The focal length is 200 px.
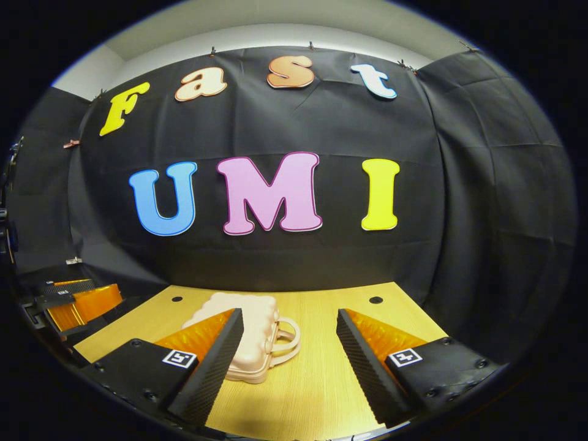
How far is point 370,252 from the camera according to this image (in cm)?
74.0

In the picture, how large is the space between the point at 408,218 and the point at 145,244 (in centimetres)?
111.9

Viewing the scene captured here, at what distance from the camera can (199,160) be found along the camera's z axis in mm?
622

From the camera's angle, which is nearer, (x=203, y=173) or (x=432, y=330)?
(x=432, y=330)

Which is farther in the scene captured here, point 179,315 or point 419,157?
point 419,157

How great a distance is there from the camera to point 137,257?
2.188 feet

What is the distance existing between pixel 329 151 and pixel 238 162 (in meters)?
0.325

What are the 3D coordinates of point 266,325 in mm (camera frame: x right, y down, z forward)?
(-62, 276, 394)

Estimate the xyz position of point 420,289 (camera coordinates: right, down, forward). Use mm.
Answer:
(653, 389, 797)

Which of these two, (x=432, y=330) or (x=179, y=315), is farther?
(x=179, y=315)

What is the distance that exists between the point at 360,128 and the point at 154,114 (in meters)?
0.829

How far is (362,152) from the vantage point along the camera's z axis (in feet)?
2.206

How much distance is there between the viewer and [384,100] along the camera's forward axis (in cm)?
65.0

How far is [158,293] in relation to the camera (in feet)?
2.359

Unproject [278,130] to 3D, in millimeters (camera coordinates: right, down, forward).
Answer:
(-50, -362, 633)

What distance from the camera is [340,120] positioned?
650mm

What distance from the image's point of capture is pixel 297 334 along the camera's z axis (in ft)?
1.352

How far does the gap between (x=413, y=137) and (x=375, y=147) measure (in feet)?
0.755

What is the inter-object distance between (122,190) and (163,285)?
538 millimetres

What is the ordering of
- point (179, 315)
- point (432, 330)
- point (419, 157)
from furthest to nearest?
point (419, 157)
point (179, 315)
point (432, 330)

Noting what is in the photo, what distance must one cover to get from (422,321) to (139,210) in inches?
45.26

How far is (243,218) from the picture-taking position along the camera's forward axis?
0.672 m

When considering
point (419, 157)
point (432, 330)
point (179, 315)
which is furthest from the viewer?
point (419, 157)
